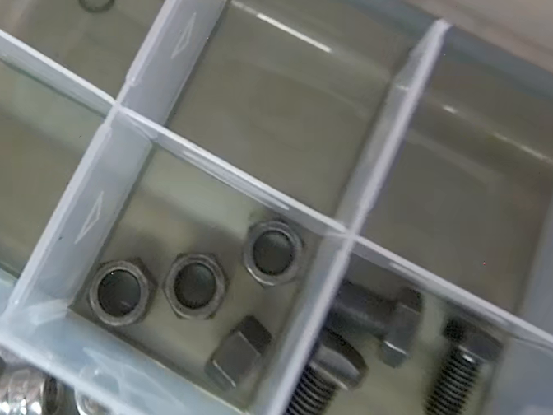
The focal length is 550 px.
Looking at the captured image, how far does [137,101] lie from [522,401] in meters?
0.145

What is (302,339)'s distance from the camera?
0.487 ft

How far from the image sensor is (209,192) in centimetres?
20.4

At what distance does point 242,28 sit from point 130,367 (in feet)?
0.393

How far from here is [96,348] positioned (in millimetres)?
174

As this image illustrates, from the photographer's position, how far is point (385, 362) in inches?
7.68

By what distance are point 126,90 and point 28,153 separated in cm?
7.5

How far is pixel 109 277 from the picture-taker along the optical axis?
197mm

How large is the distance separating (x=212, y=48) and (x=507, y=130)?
114 millimetres

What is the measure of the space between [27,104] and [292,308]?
4.79 inches

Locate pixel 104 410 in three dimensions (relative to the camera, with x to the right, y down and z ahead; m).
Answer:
(-0.056, 0.060, 0.185)

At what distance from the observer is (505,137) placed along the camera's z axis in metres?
0.208

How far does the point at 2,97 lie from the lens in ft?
0.669

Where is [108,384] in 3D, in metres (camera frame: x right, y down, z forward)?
(-0.044, 0.042, 0.149)

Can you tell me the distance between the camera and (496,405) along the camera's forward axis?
0.196 metres

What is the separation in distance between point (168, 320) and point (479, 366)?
4.21 inches

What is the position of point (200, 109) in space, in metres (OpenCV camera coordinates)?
(-0.029, -0.036, 0.206)

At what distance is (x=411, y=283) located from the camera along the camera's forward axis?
0.204m
